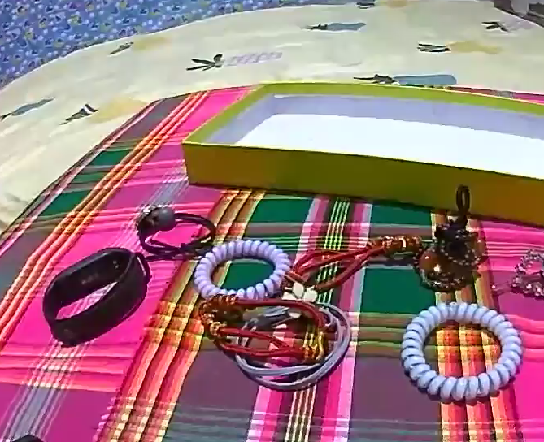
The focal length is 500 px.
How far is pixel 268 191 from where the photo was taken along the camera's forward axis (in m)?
0.353

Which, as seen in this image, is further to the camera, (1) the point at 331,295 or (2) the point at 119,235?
(2) the point at 119,235

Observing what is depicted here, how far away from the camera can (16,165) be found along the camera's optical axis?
0.722m

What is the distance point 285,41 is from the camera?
1.182 metres

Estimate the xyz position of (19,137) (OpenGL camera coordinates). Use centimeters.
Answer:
(-48.2, 18.0, -86.0)

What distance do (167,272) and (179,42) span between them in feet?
3.788

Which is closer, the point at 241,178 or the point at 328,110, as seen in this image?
the point at 241,178

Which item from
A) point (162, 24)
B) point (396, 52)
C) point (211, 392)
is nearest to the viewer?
point (211, 392)

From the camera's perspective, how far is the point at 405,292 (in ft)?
0.792

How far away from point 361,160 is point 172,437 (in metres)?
0.196

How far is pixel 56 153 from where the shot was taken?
723mm

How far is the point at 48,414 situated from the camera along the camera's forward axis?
0.209 metres

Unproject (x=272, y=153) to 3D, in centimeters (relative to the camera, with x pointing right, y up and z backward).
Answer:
(-0.1, 4.5, -33.4)

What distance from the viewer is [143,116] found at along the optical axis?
21.92 inches

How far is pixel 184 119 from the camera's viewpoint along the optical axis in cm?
51.9

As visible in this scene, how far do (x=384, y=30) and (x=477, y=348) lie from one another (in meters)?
1.169

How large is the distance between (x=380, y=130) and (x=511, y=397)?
0.285 m
